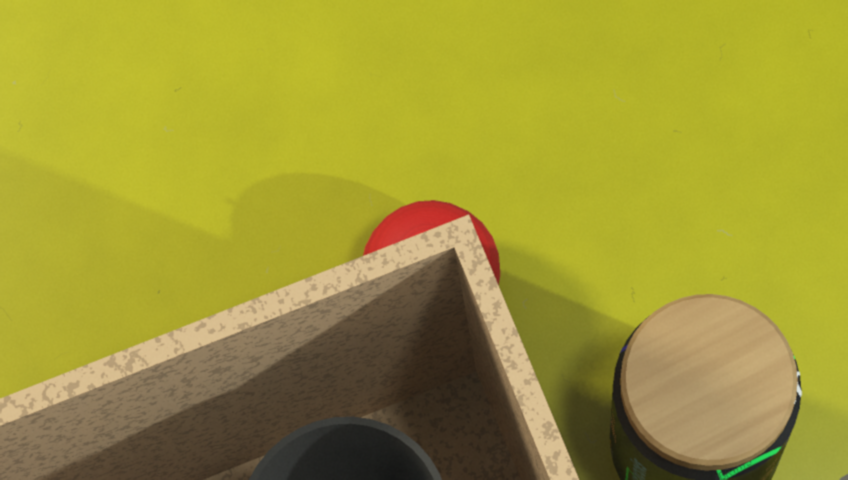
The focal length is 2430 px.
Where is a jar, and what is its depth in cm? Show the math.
Location: (703, 394)
Opposite edges: (613, 387), (800, 387)
Size in pixels = 800 − 613 = 187 px
True size ≈ 8.0 cm
Depth = focal length × true size ÷ size in pixels = 2430 × 8.0 ÷ 187 = 104.0 cm
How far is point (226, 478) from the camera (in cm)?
115.8
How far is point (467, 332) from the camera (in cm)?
109.0
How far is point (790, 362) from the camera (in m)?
1.021
